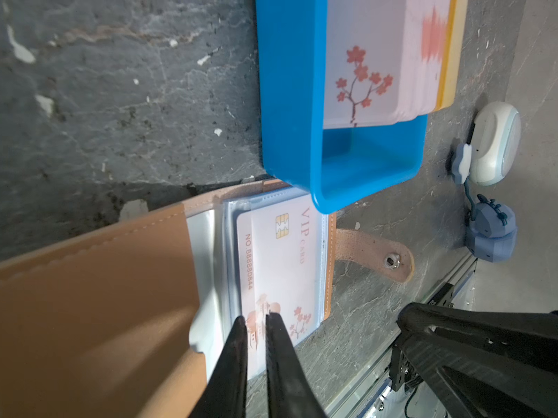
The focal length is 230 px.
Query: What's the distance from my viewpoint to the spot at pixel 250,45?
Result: 9.8 centimetres
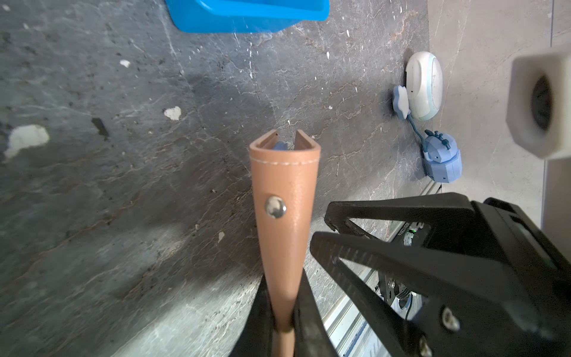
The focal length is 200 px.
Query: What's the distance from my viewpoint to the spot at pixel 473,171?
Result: 49.0 centimetres
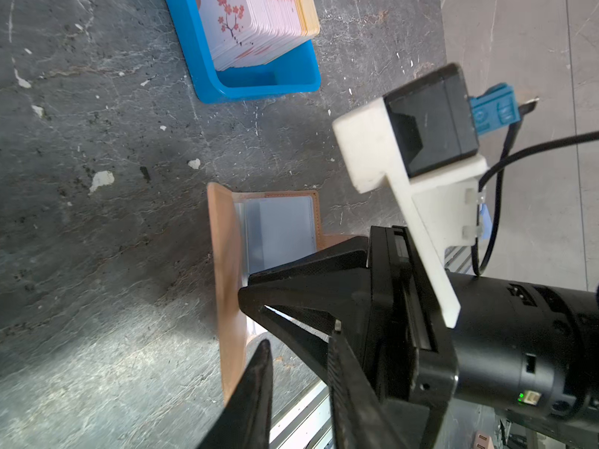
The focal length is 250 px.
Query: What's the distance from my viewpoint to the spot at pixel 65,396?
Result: 12.7 centimetres
